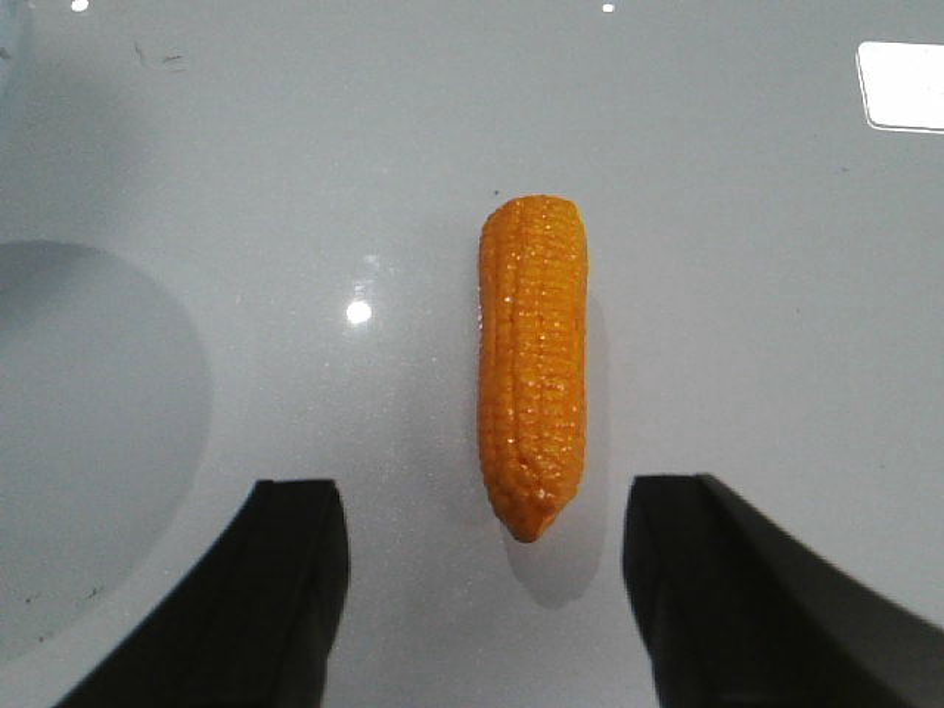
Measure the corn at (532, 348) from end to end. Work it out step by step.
True size ~ 13.1 cm
Edge pixels: (531, 540), (534, 196)
Size in the image = sqrt((534 - 531)**2 + (540 - 196)**2) = 344 px
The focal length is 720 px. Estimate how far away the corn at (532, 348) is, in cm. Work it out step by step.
Depth = focal length * true size / size in the image = 720 * 13.1 / 344 = 27.4 cm
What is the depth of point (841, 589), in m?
0.08
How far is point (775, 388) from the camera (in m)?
0.29
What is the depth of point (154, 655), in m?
0.07
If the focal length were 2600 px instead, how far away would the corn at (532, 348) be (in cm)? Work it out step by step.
Depth = focal length * true size / size in the image = 2600 * 13.1 / 344 = 99.0 cm
